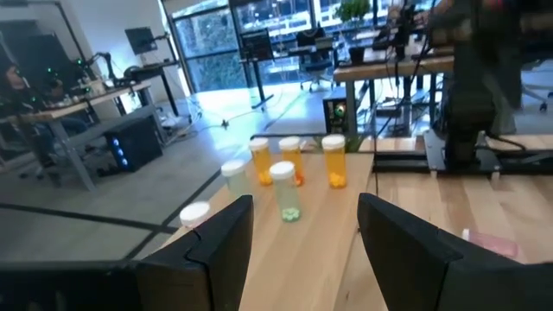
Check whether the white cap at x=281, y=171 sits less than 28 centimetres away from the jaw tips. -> Yes.
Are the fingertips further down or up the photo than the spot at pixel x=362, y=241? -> Up.
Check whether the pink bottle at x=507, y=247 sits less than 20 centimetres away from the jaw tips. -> No.
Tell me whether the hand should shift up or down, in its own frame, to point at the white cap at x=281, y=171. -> Down.
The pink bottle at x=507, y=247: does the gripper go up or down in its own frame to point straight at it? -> Down.
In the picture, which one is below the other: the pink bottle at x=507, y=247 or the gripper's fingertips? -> The pink bottle at x=507, y=247.
